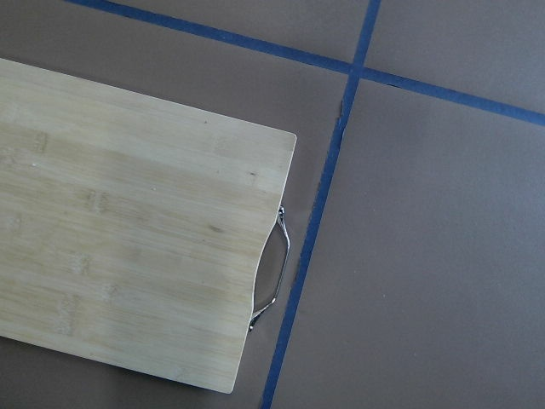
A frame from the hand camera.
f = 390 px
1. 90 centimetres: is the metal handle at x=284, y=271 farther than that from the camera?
Nope
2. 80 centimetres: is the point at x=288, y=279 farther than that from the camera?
Nope
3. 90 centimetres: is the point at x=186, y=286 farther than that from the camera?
Nope
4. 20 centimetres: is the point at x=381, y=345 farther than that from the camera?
Yep
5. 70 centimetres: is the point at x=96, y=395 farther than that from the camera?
Nope
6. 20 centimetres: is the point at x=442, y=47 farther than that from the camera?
Yep
